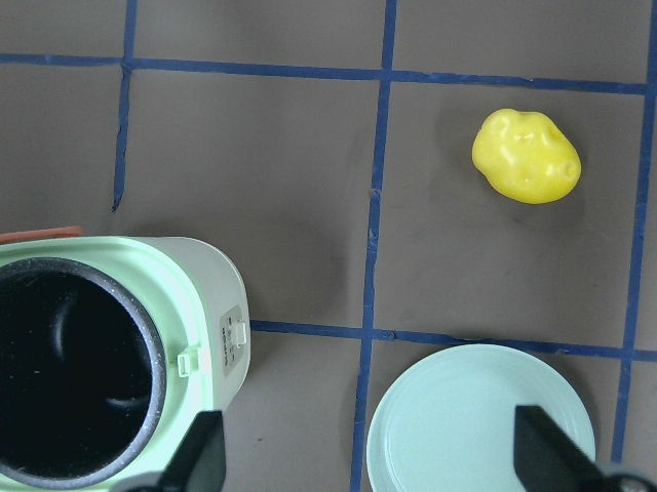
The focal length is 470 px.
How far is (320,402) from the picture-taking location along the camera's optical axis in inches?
17.83

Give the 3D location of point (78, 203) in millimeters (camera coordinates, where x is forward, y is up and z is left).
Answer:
(456, 38, 247)

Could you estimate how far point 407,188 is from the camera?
441mm

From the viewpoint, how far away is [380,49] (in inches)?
17.25

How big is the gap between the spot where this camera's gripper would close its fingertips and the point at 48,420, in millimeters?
282

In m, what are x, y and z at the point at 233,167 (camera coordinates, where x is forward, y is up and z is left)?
(0.449, 0.071, 0.096)

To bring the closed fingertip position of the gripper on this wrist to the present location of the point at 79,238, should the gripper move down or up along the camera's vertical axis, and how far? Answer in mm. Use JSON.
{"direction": "up", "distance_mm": 63}

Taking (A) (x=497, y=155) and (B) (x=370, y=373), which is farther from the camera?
(B) (x=370, y=373)

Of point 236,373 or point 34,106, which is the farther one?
point 34,106

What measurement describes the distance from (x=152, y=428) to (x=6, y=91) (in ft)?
1.255

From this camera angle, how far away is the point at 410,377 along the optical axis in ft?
1.407

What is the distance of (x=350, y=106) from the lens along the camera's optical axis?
441 millimetres

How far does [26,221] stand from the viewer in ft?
1.500

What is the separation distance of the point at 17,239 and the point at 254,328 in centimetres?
21.4

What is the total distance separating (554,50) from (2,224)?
547 mm

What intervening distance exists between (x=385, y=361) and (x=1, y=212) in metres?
0.398

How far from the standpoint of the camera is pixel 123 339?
1.285 ft

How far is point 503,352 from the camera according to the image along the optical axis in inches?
16.55

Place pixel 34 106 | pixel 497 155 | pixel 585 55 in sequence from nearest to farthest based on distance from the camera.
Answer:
1. pixel 497 155
2. pixel 585 55
3. pixel 34 106

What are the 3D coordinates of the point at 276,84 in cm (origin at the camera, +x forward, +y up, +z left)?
(44.4, 14.8, 5.4)

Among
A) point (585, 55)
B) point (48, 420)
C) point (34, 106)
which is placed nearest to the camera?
point (48, 420)

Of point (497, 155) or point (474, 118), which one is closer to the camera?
point (497, 155)

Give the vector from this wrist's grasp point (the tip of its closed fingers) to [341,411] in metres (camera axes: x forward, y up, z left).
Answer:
(0.293, -0.101, 0.005)

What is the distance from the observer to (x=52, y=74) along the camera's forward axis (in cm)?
45.4

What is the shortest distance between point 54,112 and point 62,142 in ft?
0.100

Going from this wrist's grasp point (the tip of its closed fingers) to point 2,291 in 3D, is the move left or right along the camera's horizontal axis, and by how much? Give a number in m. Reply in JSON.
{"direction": "left", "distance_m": 0.214}

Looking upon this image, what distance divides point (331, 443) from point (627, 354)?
0.289 meters
